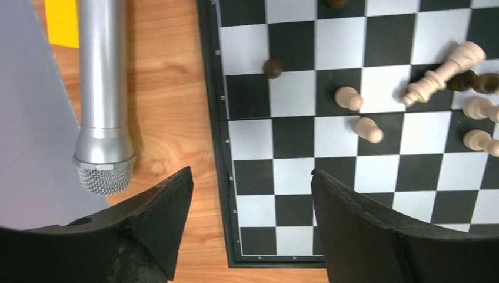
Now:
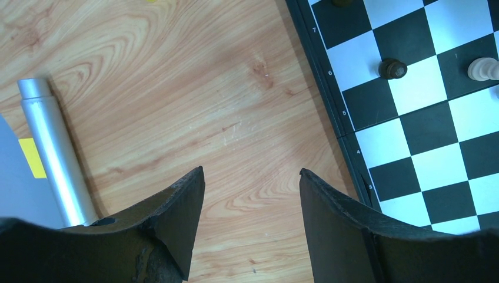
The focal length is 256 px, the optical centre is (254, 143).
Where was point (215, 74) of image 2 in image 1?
out of view
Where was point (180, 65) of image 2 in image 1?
out of view
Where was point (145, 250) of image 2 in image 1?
on the gripper
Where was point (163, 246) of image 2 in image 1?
on the gripper
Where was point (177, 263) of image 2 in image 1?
on the gripper
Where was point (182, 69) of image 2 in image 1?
out of view
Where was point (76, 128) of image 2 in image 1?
out of view
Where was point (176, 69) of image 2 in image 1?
out of view
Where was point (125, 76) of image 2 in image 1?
out of view
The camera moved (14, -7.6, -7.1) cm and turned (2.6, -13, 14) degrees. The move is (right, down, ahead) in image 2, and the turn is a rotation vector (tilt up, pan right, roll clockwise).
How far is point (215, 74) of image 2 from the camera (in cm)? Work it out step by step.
Match in image 1: out of view, so can't triangulate
Estimated depth ≈ 24.6 cm
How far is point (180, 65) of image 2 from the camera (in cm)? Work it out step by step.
Match in image 1: out of view, so can't triangulate
Estimated depth ≈ 25.0 cm
